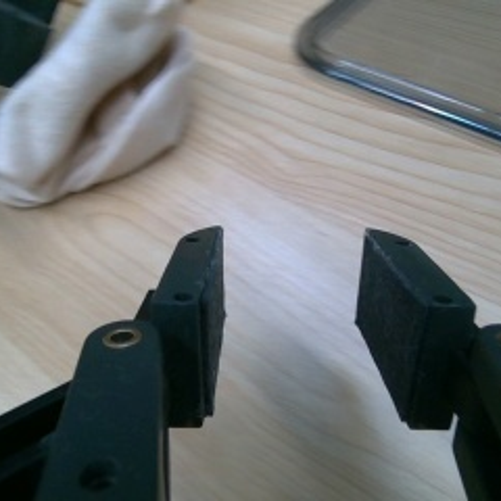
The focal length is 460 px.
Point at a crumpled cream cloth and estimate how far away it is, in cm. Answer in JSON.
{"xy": [92, 109], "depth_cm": 15.9}
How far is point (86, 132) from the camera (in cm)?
16.0
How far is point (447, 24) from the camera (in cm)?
21.0
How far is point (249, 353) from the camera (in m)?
0.126
